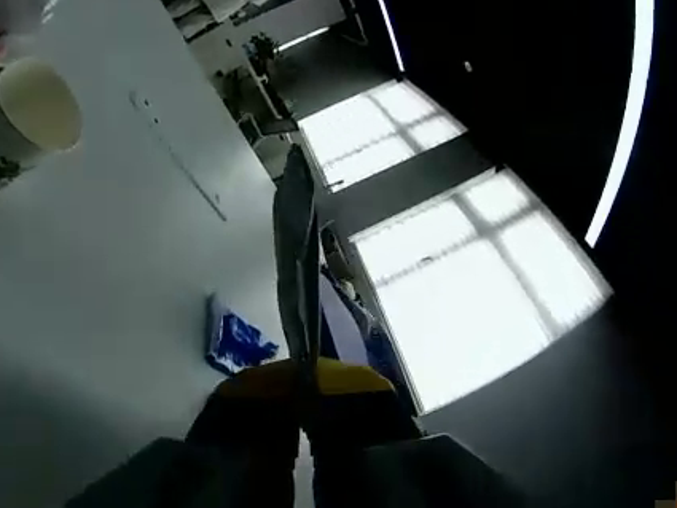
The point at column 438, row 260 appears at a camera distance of 2.84 m.
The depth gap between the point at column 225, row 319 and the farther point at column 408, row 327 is 2.22 m.
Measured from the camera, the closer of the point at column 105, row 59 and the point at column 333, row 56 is the point at column 105, row 59.
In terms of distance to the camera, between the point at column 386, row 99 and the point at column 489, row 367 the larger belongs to the point at column 386, row 99.
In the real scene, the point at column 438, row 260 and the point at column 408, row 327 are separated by 0.65 m, point to point.
